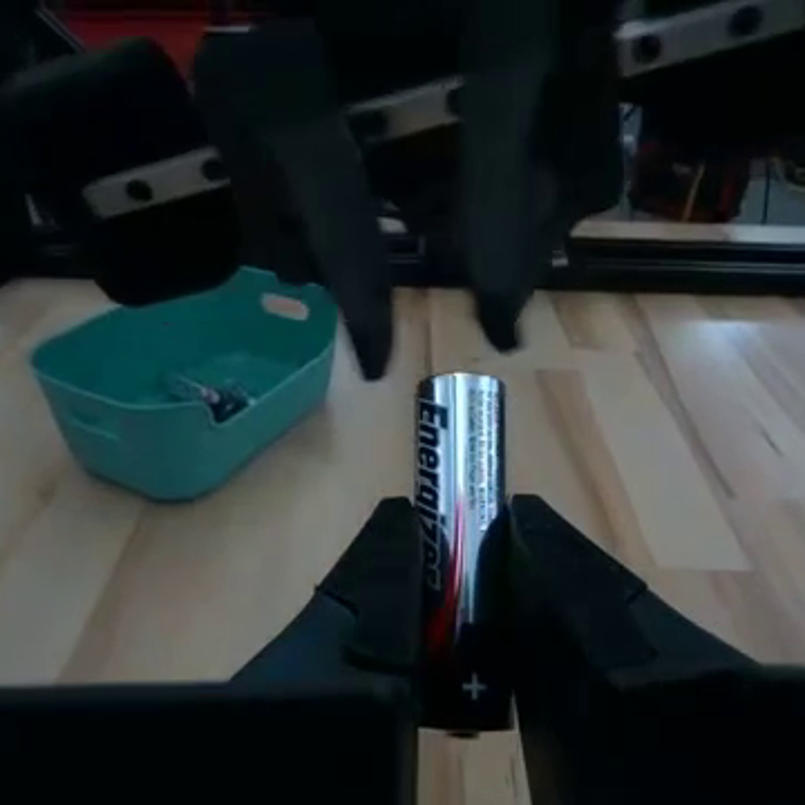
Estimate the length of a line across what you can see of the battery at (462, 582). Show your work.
Physical span ~ 4.8 cm
Edges: (460, 374), (464, 732)
Span in pixels = sqrt((464 - 460)**2 + (732 - 374)**2) = 358 px
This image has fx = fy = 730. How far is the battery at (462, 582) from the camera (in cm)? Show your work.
Distance from the camera = focal length * physical span / span in pixels = 730 * 4.8 / 358 = 9.8 cm
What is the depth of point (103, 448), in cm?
32.6
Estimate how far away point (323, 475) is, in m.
0.364
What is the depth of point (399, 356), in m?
0.471
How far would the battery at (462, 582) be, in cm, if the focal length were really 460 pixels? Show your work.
Distance from the camera = focal length * physical span / span in pixels = 460 * 4.8 / 358 = 6.2 cm
